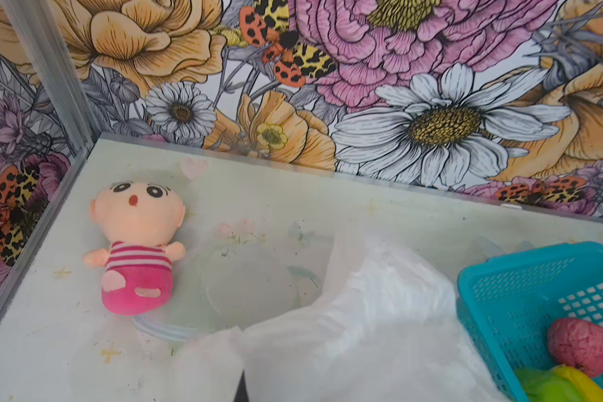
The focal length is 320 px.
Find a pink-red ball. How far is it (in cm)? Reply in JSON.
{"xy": [582, 346], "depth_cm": 42.6}
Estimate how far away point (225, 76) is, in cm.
50.4
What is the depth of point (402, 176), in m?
0.629
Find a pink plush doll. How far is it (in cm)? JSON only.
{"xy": [133, 250], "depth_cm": 41.6}
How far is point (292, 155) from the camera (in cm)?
62.3
